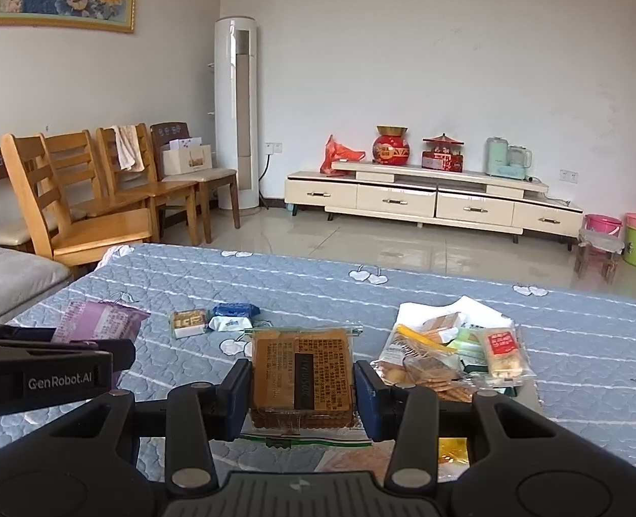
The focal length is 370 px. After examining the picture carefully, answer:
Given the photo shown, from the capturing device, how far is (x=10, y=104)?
49.62 inches

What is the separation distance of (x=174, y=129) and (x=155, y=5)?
95.1 centimetres

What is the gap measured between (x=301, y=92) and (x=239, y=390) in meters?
2.934

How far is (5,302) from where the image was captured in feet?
2.195

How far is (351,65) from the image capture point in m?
2.535

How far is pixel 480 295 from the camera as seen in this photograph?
0.563 meters

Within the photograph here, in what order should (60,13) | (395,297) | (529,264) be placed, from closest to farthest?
1. (395,297)
2. (60,13)
3. (529,264)

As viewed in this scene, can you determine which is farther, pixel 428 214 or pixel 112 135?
pixel 428 214

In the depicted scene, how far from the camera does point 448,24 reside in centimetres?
220.2

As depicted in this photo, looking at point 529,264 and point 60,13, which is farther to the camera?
point 529,264

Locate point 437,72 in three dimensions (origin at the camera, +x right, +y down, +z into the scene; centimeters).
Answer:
(85.3, -133.2, 236.3)

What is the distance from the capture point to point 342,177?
8.961 ft

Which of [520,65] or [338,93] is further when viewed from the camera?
[338,93]

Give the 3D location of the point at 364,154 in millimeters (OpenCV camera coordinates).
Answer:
(352, -786, 2761)

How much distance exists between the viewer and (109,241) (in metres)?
1.049

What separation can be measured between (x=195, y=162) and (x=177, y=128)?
0.295 meters

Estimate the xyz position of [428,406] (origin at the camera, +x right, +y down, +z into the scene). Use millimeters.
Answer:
(27, 35, 82)

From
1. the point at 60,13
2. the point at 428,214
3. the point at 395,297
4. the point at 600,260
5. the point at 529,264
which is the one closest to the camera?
the point at 395,297

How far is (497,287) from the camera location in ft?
1.933

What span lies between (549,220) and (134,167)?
2.724m

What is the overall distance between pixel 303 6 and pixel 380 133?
3.951ft

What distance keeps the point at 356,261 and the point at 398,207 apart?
68.5cm

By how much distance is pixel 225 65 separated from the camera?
2.536 m
